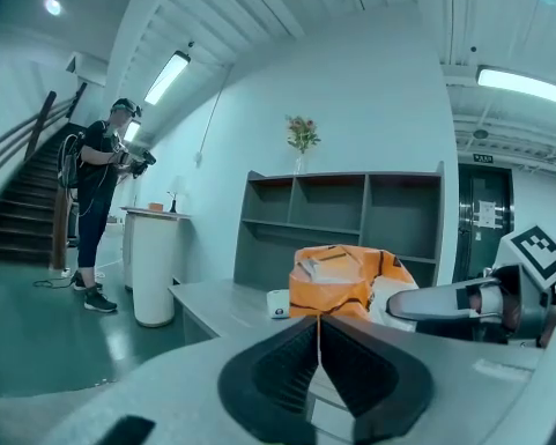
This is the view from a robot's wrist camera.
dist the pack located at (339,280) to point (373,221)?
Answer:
About 59.2 cm.
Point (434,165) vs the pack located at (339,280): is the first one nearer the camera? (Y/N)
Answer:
N.
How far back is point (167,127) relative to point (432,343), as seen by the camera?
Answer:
About 284.9 cm.
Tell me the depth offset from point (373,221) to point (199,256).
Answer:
About 81.9 cm.
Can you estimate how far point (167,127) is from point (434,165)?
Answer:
About 391.6 cm.
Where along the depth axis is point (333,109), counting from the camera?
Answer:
About 82.4 cm.
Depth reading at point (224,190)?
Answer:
About 132.5 cm.
